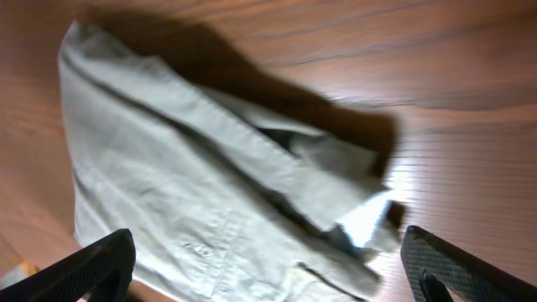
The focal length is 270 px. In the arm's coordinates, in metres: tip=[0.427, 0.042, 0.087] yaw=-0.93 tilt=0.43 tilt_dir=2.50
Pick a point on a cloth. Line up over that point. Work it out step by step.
Cloth: at (204, 172)
Spot straight below the gripper: (320, 147)
Error right in the picture ≈ -0.077 m
Error up in the picture ≈ -0.033 m
Picture right, in the arm's axes = (cos(yaw), sin(yaw)) = (cos(-0.93), sin(-0.93)) = (0.598, -0.802)
Picture up, in the arm's axes = (-sin(yaw), cos(yaw)) = (0.802, 0.598)
Move = error right × picture right + error up × picture up = -0.077 × (0.598, -0.802) + (-0.033) × (0.802, 0.598) = (-0.073, 0.042) m
Target = tip + move = (0.427, 0.042) + (-0.073, 0.042) = (0.354, 0.084) m
Length of the move = √((-0.073)² + 0.042²) = 0.084 m
Lined up already (within 0.02 m)? 0.084 ≥ 0.02, so no
